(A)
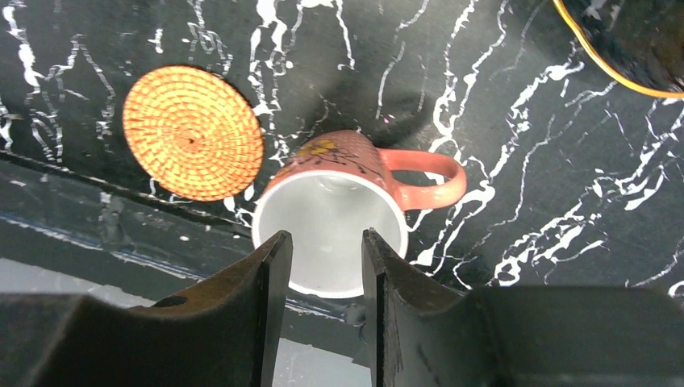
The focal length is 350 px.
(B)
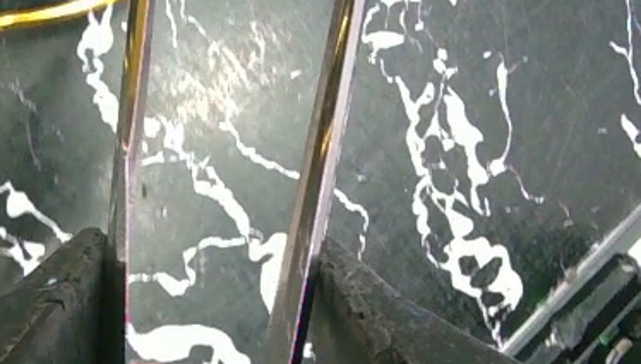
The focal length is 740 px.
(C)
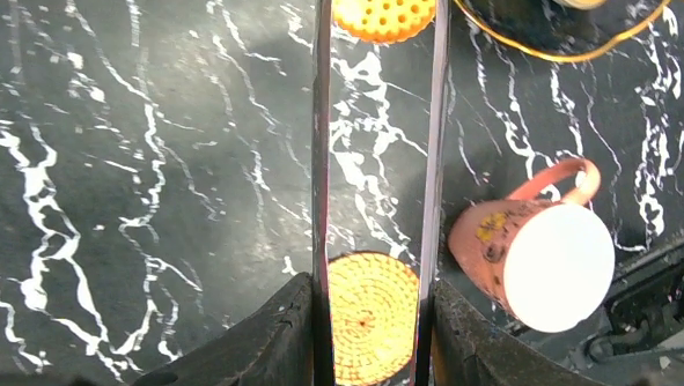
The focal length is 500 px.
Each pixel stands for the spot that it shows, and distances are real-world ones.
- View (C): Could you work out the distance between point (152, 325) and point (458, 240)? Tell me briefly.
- Estimated: 22.4 centimetres.
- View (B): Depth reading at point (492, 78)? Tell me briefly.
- The camera is 29.2 centimetres from point (492, 78).
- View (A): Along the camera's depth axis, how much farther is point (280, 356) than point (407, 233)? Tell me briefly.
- It's 22.1 centimetres deeper.
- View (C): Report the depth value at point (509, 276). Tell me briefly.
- Looks like 29.0 centimetres.
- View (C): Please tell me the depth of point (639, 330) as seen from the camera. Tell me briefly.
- It's 44.6 centimetres away.
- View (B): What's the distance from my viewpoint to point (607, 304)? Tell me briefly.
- Approximately 34.2 centimetres.
